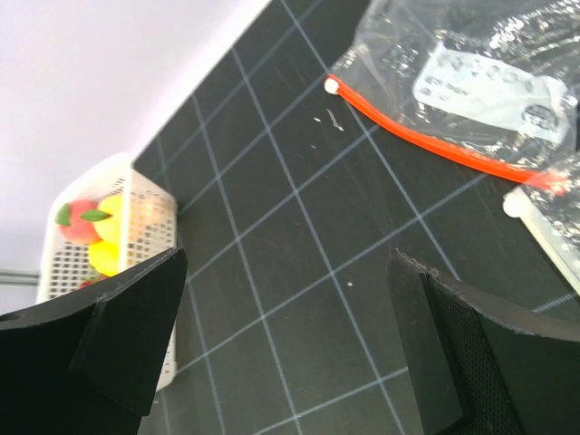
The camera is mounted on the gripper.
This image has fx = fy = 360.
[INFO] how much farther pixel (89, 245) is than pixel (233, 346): 153mm.
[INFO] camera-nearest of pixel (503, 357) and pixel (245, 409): Pixel (503, 357).
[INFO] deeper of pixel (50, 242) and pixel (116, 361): Pixel (50, 242).
